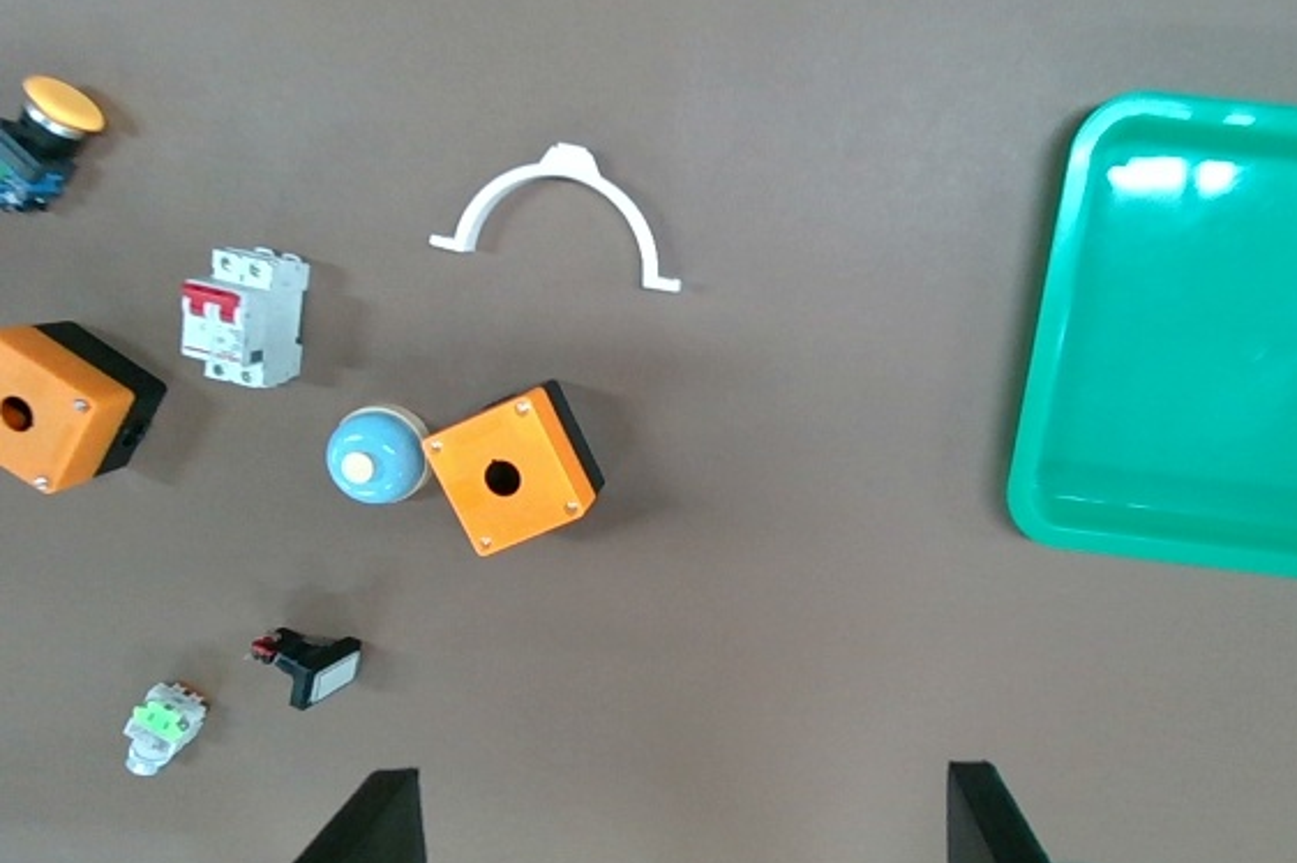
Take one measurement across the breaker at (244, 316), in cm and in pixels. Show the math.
Actual size ≈ 6.7 cm
Opposite edges: (184, 311), (301, 321)
Apparent size = √((301 - 184)² + (321 - 311)²) = 117 px
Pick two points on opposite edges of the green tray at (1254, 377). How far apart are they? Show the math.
Actual size ≈ 26.2 cm
Opposite edges: (1239, 568), (1290, 109)
Apparent size = √((1290 - 1239)² + (568 - 109)²) = 462 px
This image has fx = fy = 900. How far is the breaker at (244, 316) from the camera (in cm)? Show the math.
Depth = focal length × actual size / apparent size = 900 × 6.7 / 117 = 51.5 cm
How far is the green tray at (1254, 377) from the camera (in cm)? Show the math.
Depth = focal length × actual size / apparent size = 900 × 26.2 / 462 = 51.0 cm
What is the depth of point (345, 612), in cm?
62.0
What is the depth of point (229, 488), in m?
0.603
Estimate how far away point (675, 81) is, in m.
0.519
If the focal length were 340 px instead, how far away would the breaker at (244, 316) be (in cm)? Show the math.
Depth = focal length × actual size / apparent size = 340 × 6.7 / 117 = 19.5 cm
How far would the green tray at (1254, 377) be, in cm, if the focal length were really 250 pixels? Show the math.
Depth = focal length × actual size / apparent size = 250 × 26.2 / 462 = 14.2 cm
